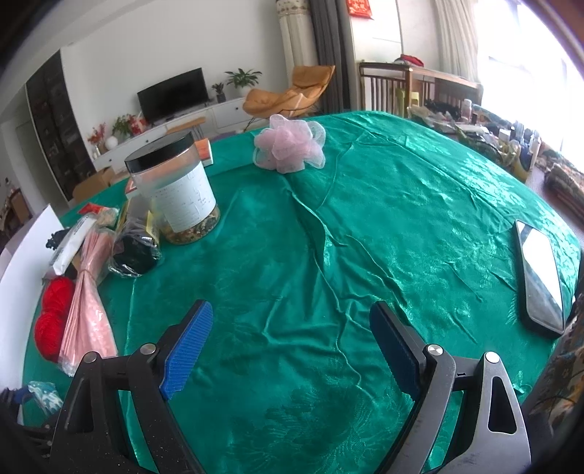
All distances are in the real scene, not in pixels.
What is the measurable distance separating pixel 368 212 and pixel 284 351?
0.17m

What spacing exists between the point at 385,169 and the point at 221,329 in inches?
12.18

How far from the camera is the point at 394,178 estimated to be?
0.29 meters

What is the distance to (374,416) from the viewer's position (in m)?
0.10

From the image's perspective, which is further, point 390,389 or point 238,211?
point 238,211

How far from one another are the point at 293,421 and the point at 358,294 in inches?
4.26

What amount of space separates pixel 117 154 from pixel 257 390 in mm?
3079

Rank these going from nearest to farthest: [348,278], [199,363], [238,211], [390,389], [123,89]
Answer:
[390,389] < [199,363] < [348,278] < [238,211] < [123,89]

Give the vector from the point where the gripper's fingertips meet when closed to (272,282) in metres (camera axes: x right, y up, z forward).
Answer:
(-0.016, 0.001, 0.064)

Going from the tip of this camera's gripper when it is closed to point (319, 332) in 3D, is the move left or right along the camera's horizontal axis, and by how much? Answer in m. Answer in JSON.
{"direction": "right", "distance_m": 0.021}

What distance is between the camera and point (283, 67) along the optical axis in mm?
2203

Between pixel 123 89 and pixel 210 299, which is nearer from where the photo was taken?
pixel 210 299

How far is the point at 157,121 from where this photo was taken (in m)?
2.14

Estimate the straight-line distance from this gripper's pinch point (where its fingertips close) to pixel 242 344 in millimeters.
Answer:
59

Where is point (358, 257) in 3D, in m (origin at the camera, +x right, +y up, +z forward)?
(0.063, -0.015, 0.198)

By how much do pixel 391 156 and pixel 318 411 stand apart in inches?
15.01

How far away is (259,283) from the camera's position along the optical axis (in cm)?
19.4

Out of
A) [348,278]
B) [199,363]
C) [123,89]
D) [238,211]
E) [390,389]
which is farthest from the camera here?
[123,89]

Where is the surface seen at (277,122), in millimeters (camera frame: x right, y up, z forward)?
(-17, 168, 288)

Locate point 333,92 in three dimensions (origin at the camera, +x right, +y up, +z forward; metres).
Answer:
(0.490, 1.672, 2.103)

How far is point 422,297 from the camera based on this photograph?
157mm

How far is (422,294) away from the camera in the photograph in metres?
0.16

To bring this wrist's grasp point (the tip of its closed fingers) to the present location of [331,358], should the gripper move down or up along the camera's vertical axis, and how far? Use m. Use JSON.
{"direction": "down", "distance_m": 0.043}

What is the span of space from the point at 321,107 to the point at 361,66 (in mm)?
734

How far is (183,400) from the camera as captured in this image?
0.401 ft

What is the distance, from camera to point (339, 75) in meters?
1.90
